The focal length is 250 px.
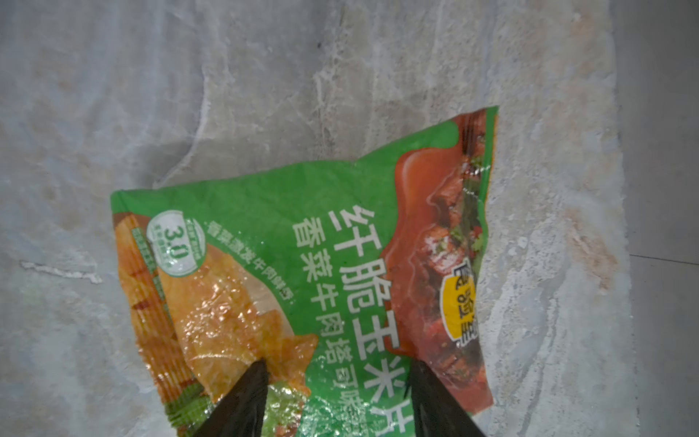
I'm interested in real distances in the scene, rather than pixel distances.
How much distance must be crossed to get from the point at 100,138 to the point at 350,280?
0.356 ft

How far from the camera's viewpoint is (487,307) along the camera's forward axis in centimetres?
13.4

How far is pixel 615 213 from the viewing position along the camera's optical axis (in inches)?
5.56

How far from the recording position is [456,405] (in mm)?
69

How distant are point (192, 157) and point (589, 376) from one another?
250mm

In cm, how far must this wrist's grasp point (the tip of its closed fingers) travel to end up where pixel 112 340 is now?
9.5

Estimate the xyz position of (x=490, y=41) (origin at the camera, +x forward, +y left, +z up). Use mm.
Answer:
(117, -73, 87)

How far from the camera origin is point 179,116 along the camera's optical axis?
0.324 feet

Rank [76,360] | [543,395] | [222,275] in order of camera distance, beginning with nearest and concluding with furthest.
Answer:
[222,275], [76,360], [543,395]

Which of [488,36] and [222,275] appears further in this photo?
[488,36]

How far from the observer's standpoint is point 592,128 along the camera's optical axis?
0.433 ft

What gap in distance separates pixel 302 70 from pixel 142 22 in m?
0.061

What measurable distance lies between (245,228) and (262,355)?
0.042 meters

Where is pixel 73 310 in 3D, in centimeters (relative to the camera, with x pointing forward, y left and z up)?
(10.0, 10.8, -2.8)

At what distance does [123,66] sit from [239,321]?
10.0cm

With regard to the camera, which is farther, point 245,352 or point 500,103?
point 500,103

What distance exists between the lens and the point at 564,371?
0.489 feet

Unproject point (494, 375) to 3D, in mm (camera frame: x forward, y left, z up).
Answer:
(140, -91, -75)

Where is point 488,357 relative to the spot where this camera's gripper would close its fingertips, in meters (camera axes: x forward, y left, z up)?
(0.044, -0.086, -0.014)

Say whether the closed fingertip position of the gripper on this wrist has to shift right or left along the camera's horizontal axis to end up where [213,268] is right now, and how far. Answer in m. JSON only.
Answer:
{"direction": "left", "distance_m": 0.039}

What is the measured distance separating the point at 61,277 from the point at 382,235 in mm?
127

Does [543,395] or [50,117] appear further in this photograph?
[543,395]

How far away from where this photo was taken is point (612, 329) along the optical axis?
0.151 m

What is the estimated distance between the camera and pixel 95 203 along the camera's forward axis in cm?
9.7

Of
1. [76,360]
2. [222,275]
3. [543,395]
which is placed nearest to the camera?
[222,275]

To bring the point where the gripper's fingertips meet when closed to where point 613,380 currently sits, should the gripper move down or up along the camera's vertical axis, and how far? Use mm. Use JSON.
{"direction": "down", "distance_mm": 35}

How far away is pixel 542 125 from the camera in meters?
0.127
